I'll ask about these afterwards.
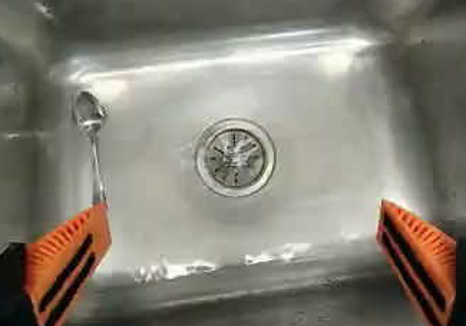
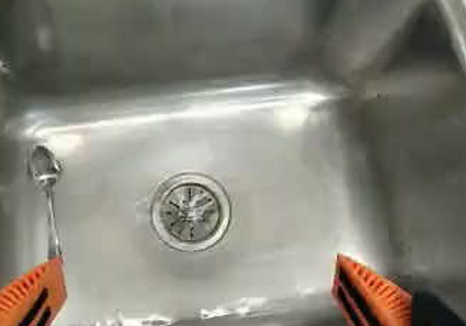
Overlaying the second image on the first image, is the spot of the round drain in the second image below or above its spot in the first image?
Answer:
below
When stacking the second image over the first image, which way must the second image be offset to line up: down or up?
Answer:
up
